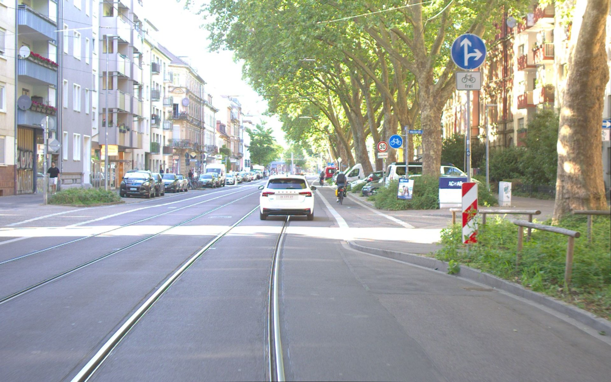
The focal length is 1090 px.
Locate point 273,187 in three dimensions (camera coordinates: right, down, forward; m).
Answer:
(-0.92, -0.01, 33.73)

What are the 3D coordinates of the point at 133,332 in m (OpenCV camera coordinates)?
(-1.65, 1.41, 10.62)

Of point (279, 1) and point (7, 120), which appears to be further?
point (7, 120)

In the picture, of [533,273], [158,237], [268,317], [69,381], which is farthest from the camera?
[158,237]

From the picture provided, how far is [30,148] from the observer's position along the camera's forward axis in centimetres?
6086

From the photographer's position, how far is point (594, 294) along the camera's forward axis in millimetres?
13509

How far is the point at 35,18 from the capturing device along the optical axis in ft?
195

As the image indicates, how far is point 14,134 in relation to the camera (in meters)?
57.3

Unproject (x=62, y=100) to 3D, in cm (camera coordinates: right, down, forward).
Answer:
(-1509, -537, 6826)

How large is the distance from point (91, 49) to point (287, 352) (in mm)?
68917

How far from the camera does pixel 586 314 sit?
39.7ft

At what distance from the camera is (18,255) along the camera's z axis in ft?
65.2

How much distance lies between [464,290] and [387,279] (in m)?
1.54

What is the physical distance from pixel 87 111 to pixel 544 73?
108ft

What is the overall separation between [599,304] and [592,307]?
328 mm

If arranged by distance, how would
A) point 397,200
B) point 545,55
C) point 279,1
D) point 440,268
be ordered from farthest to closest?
point 545,55, point 397,200, point 279,1, point 440,268

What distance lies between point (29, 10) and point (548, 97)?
34200mm

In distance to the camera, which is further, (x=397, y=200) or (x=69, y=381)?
(x=397, y=200)

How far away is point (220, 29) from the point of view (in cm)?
5935

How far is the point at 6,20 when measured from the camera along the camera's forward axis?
55.4 meters

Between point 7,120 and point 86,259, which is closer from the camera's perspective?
point 86,259

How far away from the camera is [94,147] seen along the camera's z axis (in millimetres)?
79076

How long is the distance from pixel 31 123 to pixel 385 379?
54746 millimetres
